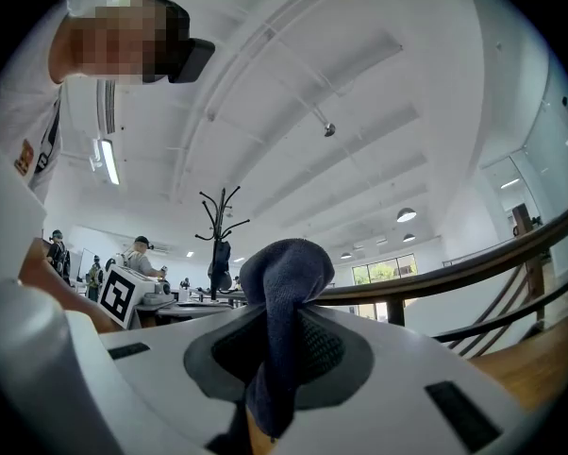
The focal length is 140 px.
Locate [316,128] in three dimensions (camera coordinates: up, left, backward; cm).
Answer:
(232.0, -77.2, -296.8)

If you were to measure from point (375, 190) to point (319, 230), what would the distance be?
11.020 ft

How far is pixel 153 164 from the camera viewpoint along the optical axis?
111.09 inches

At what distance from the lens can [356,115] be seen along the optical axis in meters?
2.614

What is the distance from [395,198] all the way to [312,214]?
145.20 inches

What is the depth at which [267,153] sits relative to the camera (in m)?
3.375

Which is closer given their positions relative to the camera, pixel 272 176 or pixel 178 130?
pixel 178 130

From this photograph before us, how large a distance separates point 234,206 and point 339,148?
13.230 ft

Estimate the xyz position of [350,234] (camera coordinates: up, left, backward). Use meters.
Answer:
(-0.381, -3.722, -7.608)

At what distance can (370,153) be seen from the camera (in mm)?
3553

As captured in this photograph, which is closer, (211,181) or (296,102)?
(296,102)

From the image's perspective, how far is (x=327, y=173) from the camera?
167.59 inches

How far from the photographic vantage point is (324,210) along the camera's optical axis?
5811 millimetres

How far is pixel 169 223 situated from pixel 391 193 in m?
9.432

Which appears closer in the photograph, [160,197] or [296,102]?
[296,102]

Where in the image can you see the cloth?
[286,272]

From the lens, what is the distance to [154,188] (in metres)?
3.518

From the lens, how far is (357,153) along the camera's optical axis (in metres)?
3.578
